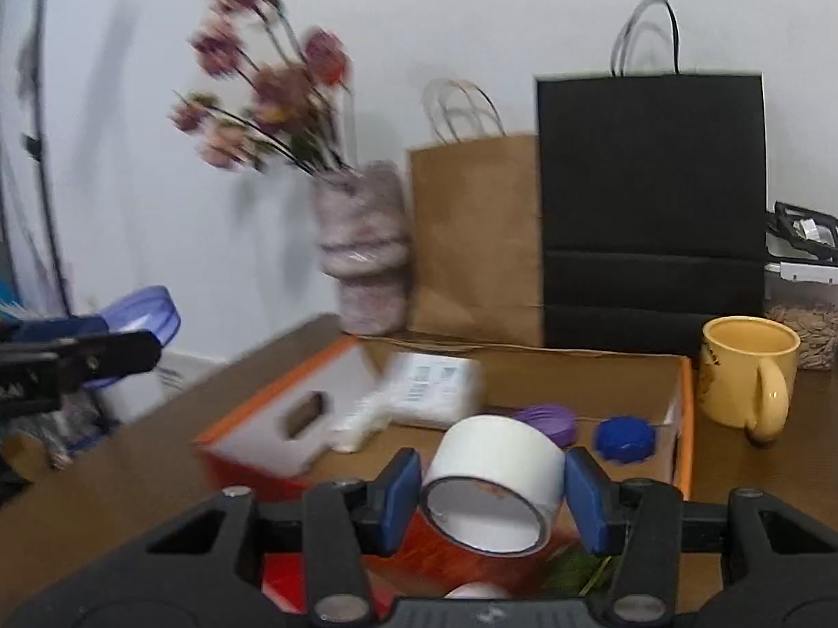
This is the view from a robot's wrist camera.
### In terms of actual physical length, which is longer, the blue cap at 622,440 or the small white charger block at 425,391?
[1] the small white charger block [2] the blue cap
[1]

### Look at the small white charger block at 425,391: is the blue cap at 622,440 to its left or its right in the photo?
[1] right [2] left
[1]

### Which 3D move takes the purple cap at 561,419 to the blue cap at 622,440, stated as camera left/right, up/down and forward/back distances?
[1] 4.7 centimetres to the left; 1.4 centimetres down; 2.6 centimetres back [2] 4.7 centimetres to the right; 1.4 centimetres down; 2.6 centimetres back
[2]

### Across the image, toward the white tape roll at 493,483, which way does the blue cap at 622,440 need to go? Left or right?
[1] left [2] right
[1]

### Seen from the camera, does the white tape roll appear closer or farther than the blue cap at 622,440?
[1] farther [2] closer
[2]

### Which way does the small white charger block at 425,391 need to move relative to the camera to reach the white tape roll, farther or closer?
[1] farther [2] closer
[2]

